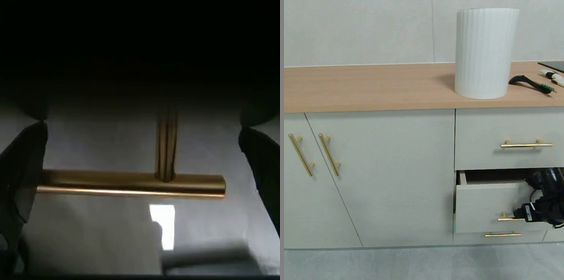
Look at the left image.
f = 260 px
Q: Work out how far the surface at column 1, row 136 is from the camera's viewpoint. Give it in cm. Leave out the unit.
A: 52.0
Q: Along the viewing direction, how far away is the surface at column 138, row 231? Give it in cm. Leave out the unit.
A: 57.5
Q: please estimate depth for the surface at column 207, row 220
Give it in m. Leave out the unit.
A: 0.589
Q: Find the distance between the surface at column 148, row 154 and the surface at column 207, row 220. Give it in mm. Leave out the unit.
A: 212
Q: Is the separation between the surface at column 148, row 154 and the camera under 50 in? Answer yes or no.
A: Yes.
